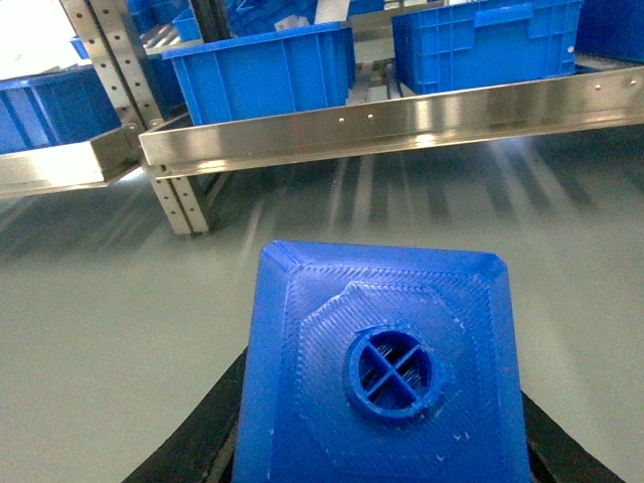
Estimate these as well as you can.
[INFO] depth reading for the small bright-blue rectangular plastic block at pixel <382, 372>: 0.063 m
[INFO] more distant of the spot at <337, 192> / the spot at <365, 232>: the spot at <337, 192>
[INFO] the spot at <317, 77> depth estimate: 0.799 m
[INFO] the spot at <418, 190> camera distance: 1.223 m
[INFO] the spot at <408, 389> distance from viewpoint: 0.062 m
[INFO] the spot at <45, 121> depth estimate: 0.918 m
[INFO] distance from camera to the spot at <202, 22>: 1.316 m
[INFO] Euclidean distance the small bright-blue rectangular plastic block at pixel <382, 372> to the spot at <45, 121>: 1.125 m
